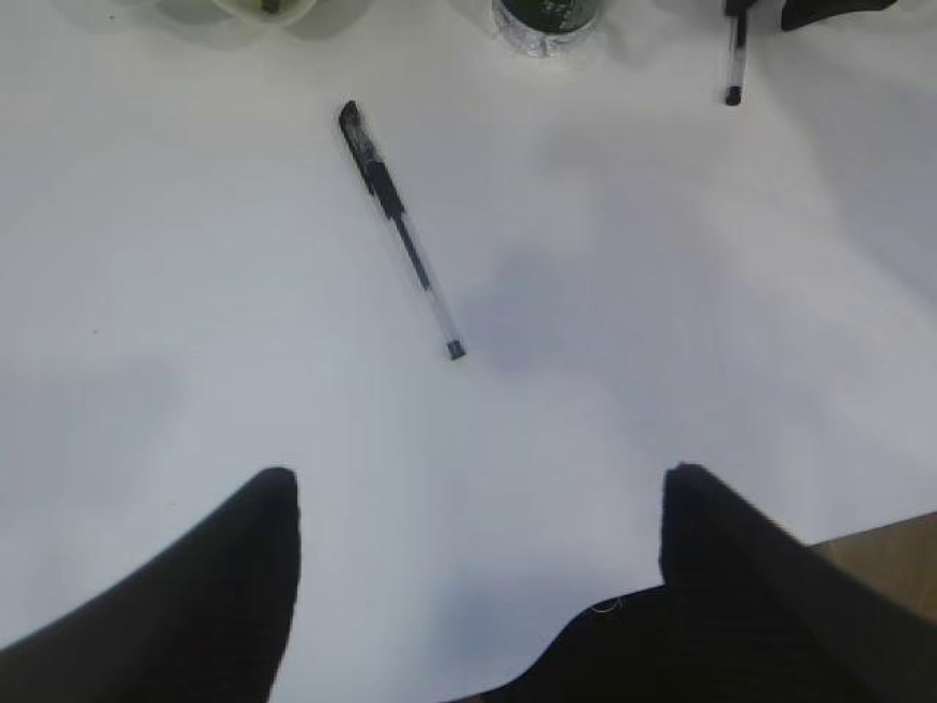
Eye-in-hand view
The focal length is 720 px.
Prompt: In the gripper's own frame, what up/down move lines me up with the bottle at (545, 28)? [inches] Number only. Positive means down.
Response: -3.3

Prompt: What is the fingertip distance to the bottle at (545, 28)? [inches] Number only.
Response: 13.1

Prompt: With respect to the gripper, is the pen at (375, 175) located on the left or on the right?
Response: left

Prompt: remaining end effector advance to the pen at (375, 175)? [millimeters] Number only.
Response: 285

